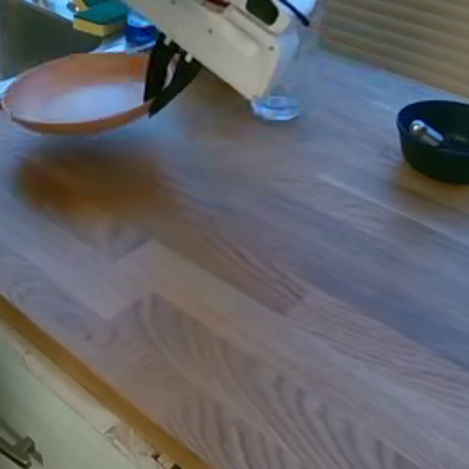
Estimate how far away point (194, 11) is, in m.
0.65
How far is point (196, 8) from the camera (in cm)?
65.3
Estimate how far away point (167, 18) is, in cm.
67.2
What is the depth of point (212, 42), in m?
0.66
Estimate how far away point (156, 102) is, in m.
0.73
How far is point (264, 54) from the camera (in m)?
0.63
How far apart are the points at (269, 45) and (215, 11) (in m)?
0.06
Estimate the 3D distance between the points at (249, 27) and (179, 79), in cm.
10.9
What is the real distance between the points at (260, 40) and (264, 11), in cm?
3.4
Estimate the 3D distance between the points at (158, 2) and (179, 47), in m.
0.05
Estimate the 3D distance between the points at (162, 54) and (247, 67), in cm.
9.8
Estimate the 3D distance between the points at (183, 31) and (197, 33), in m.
0.02
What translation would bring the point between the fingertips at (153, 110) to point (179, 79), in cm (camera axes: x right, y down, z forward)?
2.7, -2.6, -5.0
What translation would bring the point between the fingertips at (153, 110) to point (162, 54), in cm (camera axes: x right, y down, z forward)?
0.9, -5.1, -5.0
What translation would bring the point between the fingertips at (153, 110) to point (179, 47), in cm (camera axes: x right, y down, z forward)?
2.6, -5.6, -6.5
